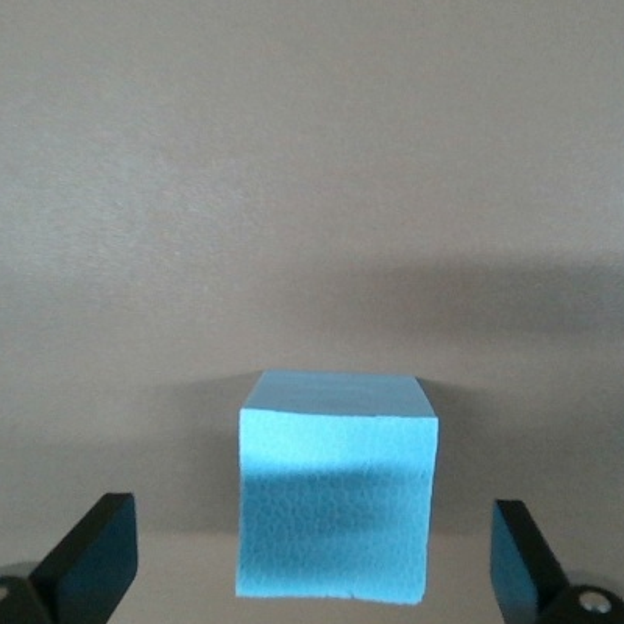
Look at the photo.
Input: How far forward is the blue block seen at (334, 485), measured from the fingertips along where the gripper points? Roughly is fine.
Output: 1 centimetre
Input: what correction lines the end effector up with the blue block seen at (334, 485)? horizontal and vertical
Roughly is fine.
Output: right by 1 centimetre, up by 1 centimetre
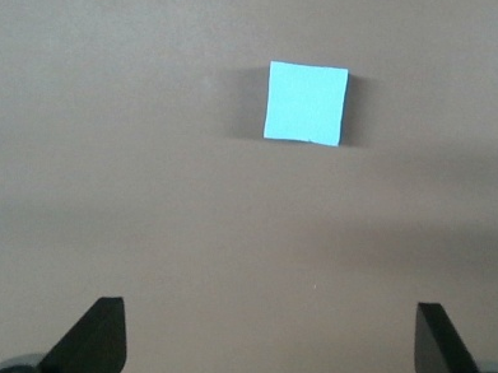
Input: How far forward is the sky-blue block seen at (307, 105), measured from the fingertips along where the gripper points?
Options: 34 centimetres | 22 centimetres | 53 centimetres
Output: 22 centimetres
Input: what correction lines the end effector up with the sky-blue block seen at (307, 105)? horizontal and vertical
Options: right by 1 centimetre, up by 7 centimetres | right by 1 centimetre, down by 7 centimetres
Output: right by 1 centimetre, up by 7 centimetres
